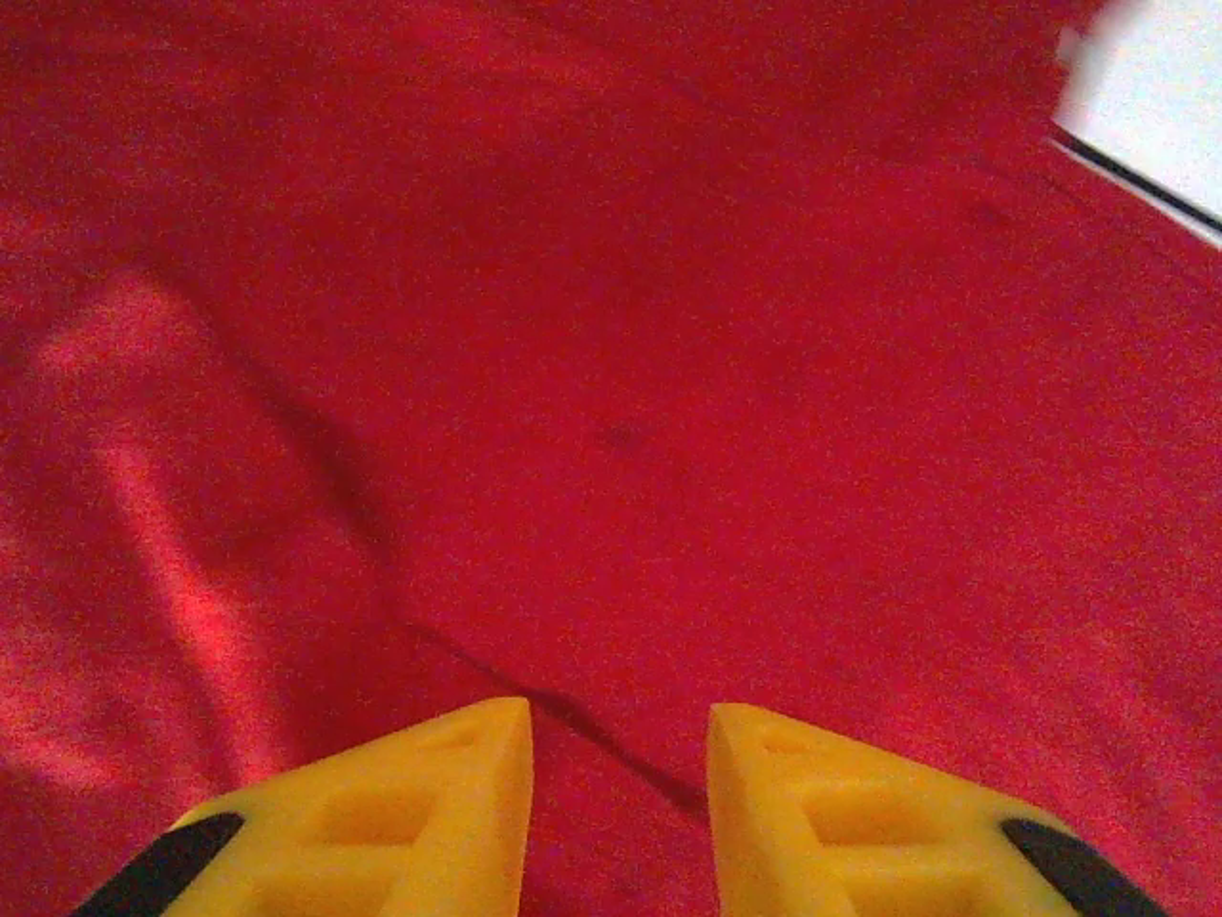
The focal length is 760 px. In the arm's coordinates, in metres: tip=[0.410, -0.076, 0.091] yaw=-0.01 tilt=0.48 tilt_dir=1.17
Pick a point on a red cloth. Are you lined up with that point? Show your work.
Red cloth: at (634, 363)
Going straight down, the gripper lands at: (546, 604)
Offset right in the picture ≈ 0.020 m
Offset up in the picture ≈ 0.055 m
Picture right, in the arm's axes = (cos(yaw), sin(yaw)) = (cos(-0.01), sin(-0.01)) = (1.000, -0.010)
Picture up, in the arm's axes = (-sin(yaw), cos(yaw)) = (0.010, 1.000)
Move = offset right · picture right + offset up · picture up = 0.020 · (1.000, -0.010) + 0.055 · (0.010, 1.000) = (0.021, 0.055) m
New position = tip + move = (0.410, -0.076) + (0.021, 0.055) = (0.431, -0.021) m
Distance to move = √(0.021² + 0.055²) = 0.059 m
Lined up (within 0.02 m)? 0.059 ≥ 0.02, so no
